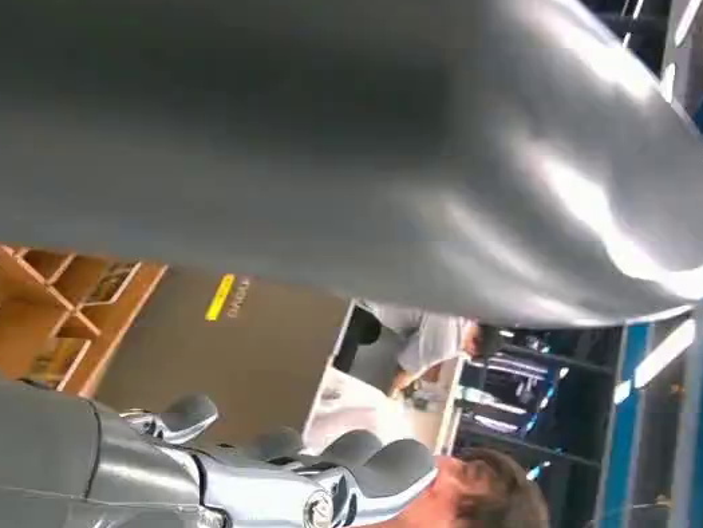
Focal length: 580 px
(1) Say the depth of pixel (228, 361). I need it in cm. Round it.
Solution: about 52 centimeters
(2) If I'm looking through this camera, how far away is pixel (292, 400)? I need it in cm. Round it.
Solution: about 47 centimeters
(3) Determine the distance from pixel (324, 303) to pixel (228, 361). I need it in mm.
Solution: about 102 millimeters
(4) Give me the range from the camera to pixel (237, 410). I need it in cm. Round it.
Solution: about 48 centimeters
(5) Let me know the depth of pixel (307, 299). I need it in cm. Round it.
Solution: about 53 centimeters
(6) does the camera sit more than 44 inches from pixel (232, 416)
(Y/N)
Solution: N
